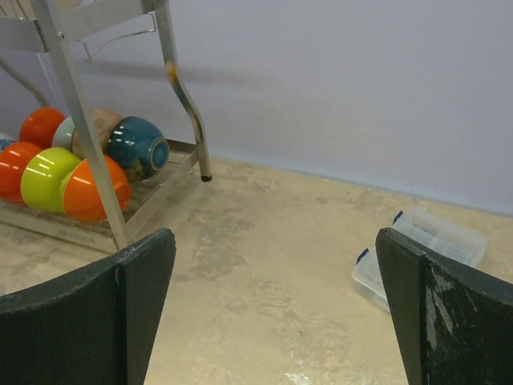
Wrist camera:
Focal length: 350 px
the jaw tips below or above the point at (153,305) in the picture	Above.
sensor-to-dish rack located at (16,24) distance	32.8 cm.
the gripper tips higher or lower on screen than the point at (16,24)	Lower.
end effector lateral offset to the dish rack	Left by 24.9 cm.
